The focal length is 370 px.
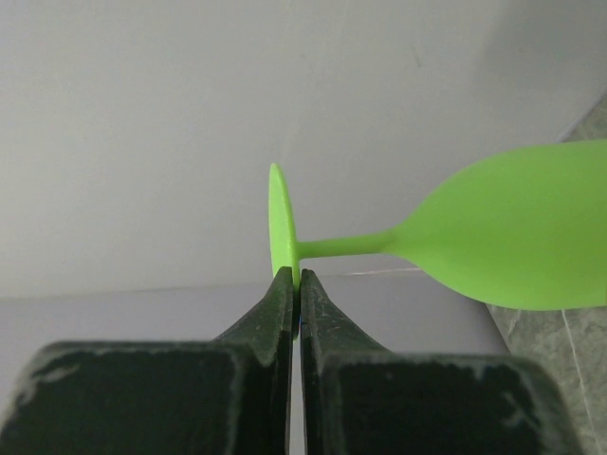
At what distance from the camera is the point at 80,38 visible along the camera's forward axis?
0.808 feet

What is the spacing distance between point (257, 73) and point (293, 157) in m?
0.092

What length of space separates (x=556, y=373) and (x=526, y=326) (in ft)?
0.191

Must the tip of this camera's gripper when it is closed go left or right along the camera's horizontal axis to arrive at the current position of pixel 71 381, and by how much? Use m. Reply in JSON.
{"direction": "left", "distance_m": 0.021}

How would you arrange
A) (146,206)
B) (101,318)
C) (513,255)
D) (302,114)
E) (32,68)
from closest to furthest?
(513,255), (32,68), (302,114), (146,206), (101,318)

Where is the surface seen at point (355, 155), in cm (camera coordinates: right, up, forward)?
(5.3, 7.4, 37.2)

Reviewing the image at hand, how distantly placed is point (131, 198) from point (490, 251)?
326mm

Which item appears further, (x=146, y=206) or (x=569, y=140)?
(x=569, y=140)

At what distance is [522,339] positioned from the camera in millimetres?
457

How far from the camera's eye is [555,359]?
41.3cm

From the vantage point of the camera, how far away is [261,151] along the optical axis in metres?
0.345

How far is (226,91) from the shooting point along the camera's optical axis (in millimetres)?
294

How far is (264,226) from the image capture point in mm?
427

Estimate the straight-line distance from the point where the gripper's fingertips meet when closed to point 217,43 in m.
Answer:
0.201

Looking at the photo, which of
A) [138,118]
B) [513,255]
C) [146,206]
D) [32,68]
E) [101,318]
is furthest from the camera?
[101,318]

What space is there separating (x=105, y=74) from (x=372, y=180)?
0.266 metres

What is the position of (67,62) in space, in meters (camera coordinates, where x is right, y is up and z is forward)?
(-0.164, 0.117, 0.256)

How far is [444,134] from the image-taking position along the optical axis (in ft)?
1.220

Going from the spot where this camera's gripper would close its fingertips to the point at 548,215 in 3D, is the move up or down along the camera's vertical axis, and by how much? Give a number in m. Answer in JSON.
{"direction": "up", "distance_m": 0.024}

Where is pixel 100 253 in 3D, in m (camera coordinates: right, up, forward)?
(-0.224, -0.026, 0.407)

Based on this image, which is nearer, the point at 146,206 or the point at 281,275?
the point at 281,275

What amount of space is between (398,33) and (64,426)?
317 mm

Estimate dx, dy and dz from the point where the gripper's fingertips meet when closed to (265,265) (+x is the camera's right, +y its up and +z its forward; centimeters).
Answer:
(-5.0, -2.8, 33.6)

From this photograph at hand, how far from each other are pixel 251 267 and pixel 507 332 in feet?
1.126

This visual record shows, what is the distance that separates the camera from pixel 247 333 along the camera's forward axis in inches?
3.36

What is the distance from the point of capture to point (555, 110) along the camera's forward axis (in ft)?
1.217

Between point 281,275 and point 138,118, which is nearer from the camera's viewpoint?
point 281,275
